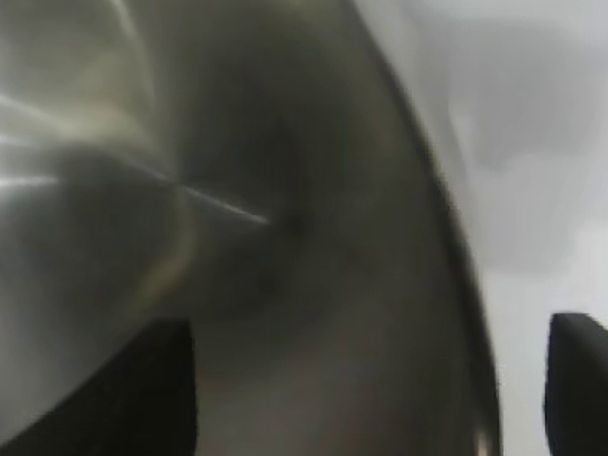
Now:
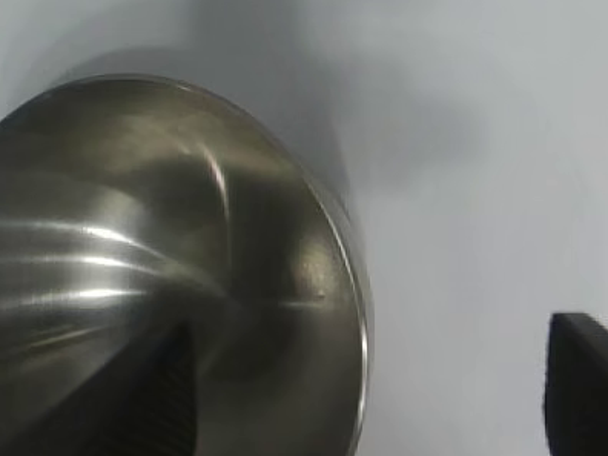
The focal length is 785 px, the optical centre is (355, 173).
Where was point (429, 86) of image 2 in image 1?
out of view
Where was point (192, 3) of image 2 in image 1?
out of view
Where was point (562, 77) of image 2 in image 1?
out of view
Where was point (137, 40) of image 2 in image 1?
out of view
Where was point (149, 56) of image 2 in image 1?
out of view
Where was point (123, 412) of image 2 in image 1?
on the gripper
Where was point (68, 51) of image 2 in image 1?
out of view
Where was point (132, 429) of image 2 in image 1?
on the gripper
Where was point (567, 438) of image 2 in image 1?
on the gripper
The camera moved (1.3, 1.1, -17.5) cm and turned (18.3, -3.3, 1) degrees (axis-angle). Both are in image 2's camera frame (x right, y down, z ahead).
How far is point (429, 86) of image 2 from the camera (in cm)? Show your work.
In image 1: out of view, so can't triangulate
Depth by eye ≈ 31.1 cm
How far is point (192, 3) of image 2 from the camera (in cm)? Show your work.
In image 1: out of view, so can't triangulate
Depth by eye ≈ 33.3 cm
